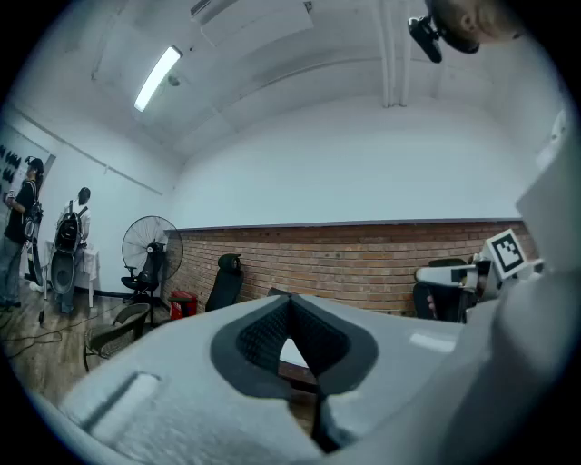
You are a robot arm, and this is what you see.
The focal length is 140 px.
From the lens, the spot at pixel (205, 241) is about 1.63 m away.
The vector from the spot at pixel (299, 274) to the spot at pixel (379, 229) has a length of 0.71 m.
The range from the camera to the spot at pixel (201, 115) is 1.54 m.
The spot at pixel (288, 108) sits 1.51 m from the camera.
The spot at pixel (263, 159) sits 1.40 m from the camera.
